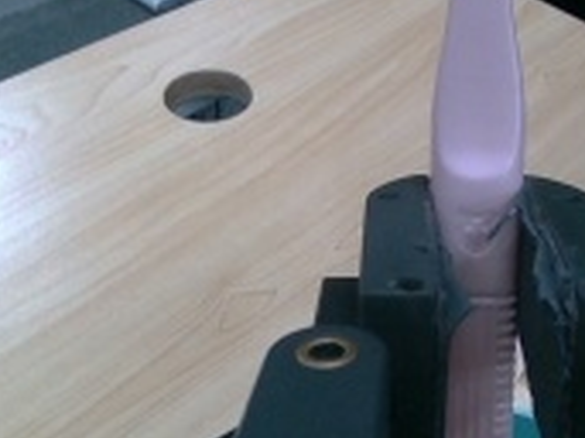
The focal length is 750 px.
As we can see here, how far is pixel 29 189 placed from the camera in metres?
0.39

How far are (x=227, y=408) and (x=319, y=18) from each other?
0.29 metres

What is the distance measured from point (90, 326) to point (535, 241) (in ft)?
0.88

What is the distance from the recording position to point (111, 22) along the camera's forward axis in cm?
159.0

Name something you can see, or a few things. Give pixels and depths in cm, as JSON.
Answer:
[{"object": "slim pink plastic toothbrush", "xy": [477, 100], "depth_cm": 8.9}]

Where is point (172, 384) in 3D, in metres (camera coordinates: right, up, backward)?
(-0.046, -0.067, -0.308)

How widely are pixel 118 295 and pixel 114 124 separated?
11.9cm

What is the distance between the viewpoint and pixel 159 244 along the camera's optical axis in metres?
0.36

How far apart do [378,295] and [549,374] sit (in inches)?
0.89

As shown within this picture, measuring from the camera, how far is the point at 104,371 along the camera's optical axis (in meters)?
0.31

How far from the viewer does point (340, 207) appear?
0.38 meters

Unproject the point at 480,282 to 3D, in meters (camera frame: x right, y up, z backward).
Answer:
(0.025, -0.008, -0.095)

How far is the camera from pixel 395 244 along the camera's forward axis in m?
0.09

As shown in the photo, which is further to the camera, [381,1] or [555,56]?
[381,1]

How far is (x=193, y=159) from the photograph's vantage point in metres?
0.40

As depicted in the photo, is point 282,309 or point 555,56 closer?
point 282,309

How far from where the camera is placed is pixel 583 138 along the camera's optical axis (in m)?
0.41

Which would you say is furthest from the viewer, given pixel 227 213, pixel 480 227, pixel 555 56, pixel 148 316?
pixel 555 56
